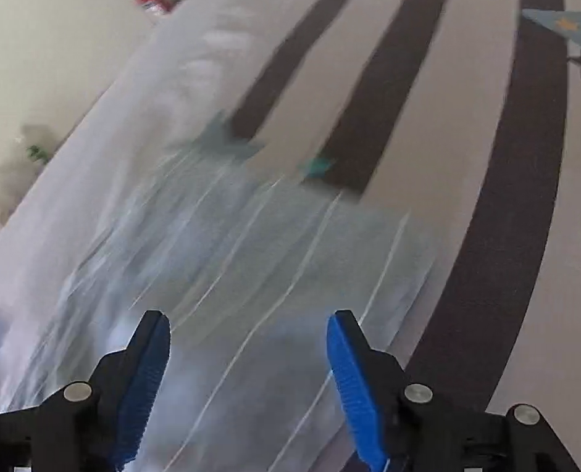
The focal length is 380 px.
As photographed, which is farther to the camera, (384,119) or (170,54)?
(170,54)

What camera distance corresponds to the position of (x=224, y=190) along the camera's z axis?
20.5 cm

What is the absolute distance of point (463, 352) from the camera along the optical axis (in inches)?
5.77

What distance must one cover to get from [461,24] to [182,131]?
0.243 metres

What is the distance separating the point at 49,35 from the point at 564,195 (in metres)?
1.696

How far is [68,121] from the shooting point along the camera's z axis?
1.398 meters

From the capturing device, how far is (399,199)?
194mm

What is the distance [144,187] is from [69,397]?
0.189 meters

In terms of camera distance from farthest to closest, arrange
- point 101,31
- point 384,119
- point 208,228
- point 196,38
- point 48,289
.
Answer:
point 101,31 → point 196,38 → point 48,289 → point 384,119 → point 208,228

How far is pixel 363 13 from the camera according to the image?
0.952ft

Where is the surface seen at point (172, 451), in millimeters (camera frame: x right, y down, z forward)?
(-45, 87, 133)

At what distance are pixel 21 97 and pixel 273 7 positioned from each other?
1.382m

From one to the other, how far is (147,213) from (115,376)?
0.495ft

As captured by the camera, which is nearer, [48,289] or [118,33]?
[48,289]

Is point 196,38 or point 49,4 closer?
point 196,38

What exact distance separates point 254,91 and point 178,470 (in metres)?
0.269

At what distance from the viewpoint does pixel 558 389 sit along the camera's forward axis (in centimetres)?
12.0

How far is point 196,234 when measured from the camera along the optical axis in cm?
19.2

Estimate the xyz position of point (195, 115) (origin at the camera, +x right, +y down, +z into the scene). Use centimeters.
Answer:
(-8.0, -10.4, 31.5)

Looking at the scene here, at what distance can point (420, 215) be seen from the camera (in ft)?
0.604

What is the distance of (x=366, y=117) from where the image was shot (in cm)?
23.1

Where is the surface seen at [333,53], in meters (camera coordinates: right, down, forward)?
(0.036, -0.142, 0.278)

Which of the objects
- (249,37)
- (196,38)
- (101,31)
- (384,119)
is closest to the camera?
(384,119)
